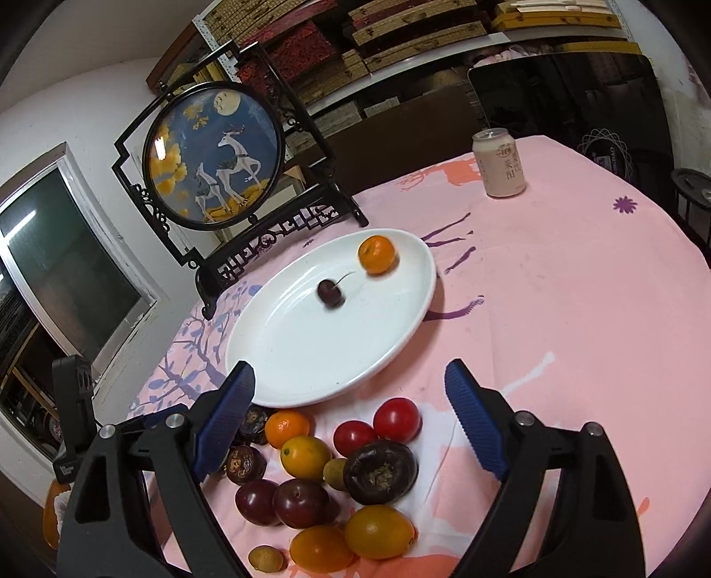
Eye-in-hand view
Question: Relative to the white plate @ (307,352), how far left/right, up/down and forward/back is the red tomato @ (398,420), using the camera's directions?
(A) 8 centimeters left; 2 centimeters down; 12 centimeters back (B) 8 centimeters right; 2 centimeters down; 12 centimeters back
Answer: (B)

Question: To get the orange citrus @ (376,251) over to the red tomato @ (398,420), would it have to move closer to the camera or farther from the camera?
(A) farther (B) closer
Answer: (B)

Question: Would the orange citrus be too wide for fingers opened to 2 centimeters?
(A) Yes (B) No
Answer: (A)

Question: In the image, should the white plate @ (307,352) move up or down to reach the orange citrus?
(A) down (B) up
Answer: (B)

